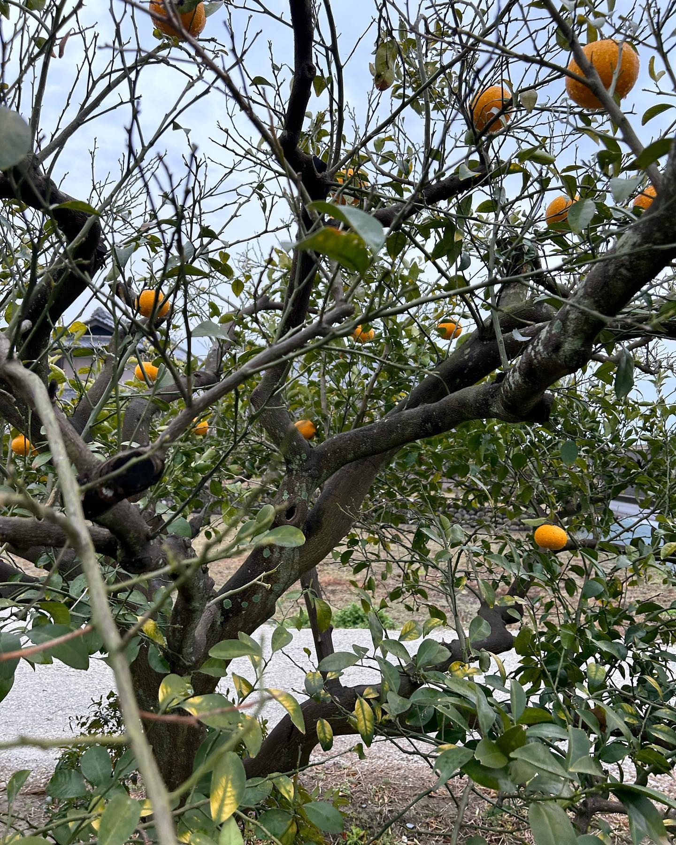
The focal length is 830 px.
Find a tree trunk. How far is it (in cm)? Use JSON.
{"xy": [165, 733], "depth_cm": 173.3}
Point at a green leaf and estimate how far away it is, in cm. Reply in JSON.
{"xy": [356, 222], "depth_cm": 76.9}
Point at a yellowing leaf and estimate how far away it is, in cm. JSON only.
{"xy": [226, 787], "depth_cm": 89.6}
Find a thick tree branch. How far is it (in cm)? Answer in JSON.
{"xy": [346, 701], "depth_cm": 186.4}
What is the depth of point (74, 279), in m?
1.46
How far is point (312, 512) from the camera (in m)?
1.92
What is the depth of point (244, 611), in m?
1.76
